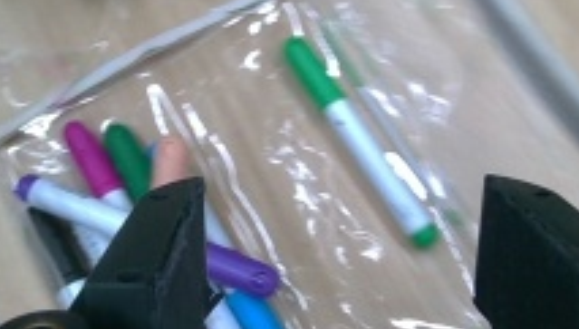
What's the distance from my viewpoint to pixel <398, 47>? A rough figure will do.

I'd say 0.34 m.

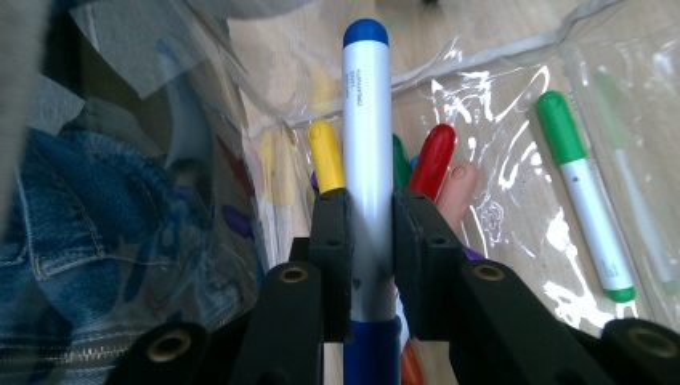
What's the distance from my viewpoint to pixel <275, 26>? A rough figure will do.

I'd say 0.26 m.

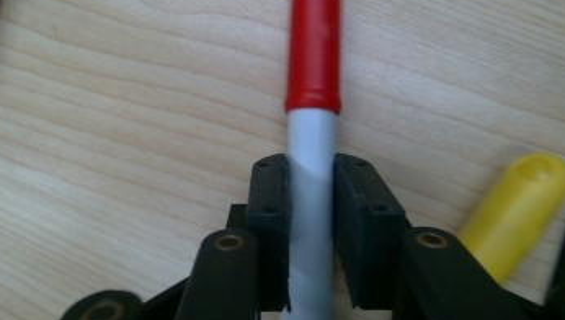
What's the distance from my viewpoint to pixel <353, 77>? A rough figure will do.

I'd say 0.12 m.

